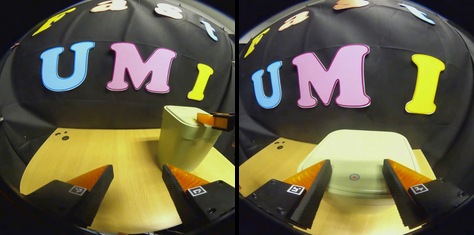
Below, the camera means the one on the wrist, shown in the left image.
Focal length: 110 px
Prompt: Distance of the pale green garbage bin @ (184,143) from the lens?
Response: The camera is 10 in from the pale green garbage bin @ (184,143).

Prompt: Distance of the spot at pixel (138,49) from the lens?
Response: The camera is 16 in from the spot at pixel (138,49).

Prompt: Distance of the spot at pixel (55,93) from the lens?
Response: The camera is 20 in from the spot at pixel (55,93).

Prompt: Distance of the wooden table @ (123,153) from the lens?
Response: The camera is 19 in from the wooden table @ (123,153).

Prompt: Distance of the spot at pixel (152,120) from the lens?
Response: The camera is 26 in from the spot at pixel (152,120).

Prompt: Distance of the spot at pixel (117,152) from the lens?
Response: The camera is 20 in from the spot at pixel (117,152).

